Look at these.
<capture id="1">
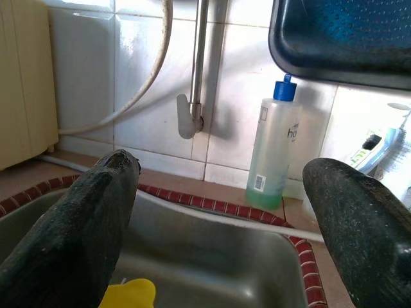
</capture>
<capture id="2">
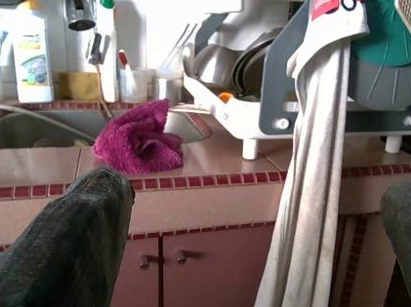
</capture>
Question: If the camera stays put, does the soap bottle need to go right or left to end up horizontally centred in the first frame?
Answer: left

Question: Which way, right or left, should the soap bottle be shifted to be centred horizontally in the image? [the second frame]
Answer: right

